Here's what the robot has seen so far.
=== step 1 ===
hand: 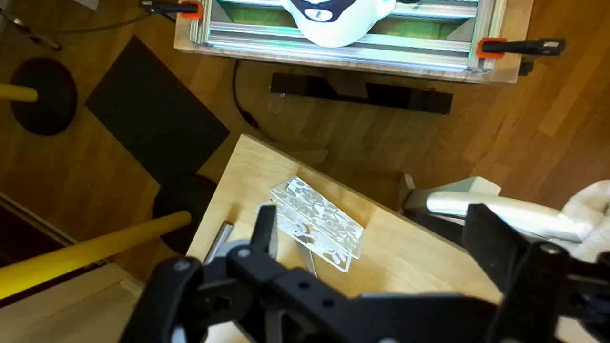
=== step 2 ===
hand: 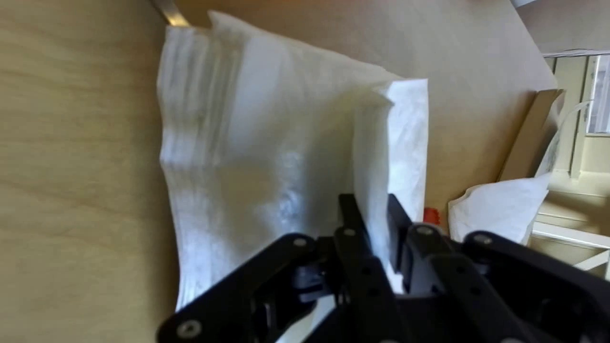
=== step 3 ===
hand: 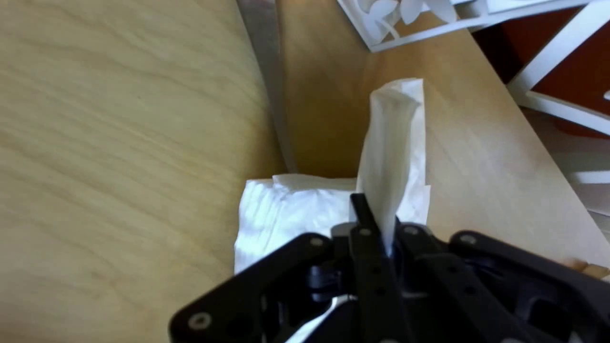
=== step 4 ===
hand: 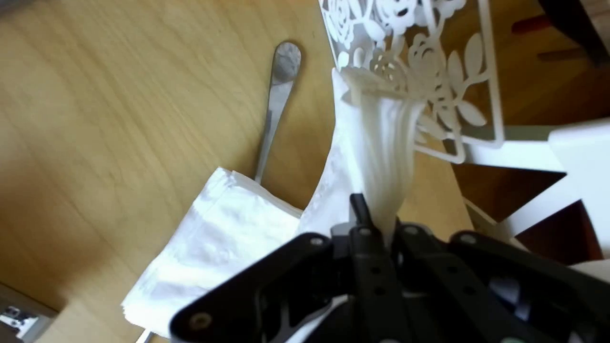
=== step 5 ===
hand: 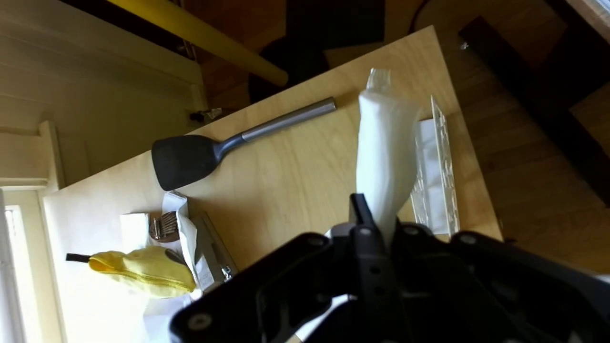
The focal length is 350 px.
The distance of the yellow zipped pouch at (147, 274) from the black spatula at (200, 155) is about 0.2 meters.
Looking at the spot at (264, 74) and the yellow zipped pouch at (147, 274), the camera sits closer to the yellow zipped pouch at (147, 274).
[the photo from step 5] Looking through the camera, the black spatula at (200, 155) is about 0.6 meters away.
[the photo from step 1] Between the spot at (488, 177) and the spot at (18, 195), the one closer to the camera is the spot at (488, 177).
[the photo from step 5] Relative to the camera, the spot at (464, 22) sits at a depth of 1.2 meters.
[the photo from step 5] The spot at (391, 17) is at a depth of 1.3 meters.
